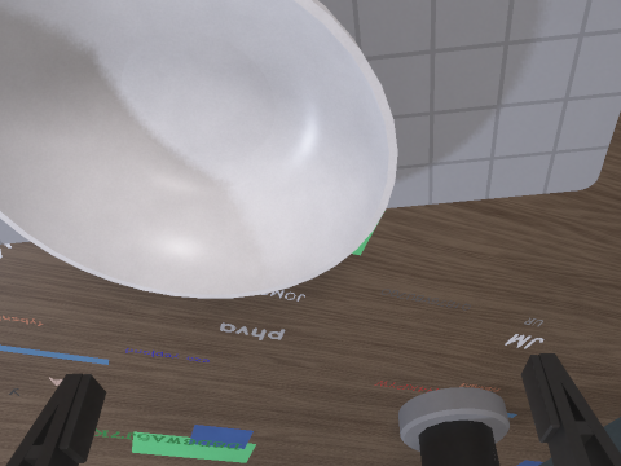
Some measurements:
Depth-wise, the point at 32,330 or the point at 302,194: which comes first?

The point at 302,194

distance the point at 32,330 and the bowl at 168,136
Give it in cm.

19.9 cm

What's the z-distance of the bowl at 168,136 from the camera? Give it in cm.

22.4 cm

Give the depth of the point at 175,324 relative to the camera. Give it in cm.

33.8 cm

